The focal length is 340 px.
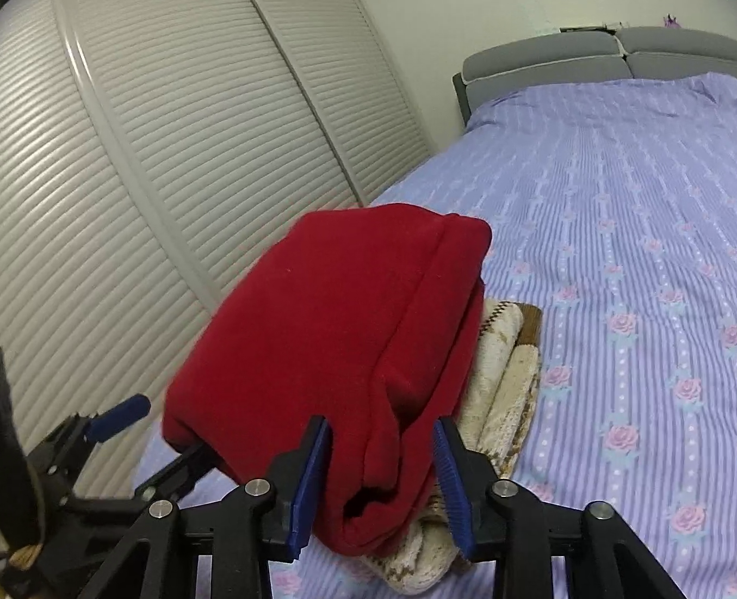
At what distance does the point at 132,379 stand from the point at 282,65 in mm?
1410

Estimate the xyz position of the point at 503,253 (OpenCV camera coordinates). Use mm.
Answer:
(153, -55, 360)

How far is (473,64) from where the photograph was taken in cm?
144.4

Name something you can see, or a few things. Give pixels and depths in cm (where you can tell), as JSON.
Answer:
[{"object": "folded red garment", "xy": [335, 320], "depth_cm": 14.8}, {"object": "bed sheet", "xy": [650, 287], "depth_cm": 21.3}, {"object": "grey headboard", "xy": [596, 53]}]

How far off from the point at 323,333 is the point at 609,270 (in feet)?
0.890

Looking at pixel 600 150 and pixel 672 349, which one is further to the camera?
pixel 600 150

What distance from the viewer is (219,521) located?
0.188ft

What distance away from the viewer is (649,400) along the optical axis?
0.497ft

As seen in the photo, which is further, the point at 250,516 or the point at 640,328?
the point at 640,328

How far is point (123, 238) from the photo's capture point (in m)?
0.808

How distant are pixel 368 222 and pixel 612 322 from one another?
19.8 cm

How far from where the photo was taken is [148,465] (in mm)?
366

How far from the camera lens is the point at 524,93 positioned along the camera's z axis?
1204mm

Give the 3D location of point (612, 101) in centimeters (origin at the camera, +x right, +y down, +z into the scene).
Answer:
(84.9, -74.5, 81.3)

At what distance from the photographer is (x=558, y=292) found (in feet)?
0.877

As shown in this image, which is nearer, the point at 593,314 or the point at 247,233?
the point at 593,314

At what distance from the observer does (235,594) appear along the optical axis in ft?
0.126

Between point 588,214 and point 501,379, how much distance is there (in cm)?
29.8
